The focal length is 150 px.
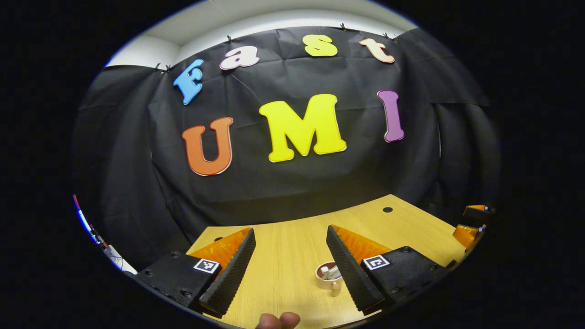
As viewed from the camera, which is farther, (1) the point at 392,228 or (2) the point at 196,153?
(2) the point at 196,153

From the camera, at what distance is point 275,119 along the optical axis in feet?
1.874

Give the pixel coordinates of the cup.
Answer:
(327, 277)

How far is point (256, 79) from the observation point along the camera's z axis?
54.8 cm

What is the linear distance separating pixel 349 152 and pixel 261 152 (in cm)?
37.9

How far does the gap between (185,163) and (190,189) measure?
14.9 centimetres

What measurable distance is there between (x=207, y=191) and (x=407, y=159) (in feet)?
3.460

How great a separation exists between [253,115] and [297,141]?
0.747 feet

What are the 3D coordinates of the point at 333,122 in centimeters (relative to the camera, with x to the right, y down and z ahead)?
(18.3, -21.8, 58.2)

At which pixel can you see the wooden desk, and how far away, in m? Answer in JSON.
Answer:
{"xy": [285, 269], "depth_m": 0.344}

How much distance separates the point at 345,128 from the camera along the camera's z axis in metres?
0.588

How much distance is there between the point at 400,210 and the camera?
49.9 centimetres

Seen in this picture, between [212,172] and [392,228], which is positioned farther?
[212,172]

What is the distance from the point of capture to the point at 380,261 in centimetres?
5.7

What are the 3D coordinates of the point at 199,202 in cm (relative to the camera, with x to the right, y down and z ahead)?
(-45.8, 20.0, 60.8)

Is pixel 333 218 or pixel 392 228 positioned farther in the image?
pixel 333 218

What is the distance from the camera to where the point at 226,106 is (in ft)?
1.891

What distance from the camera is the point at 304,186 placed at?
62.1 cm

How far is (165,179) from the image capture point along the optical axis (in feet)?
1.818
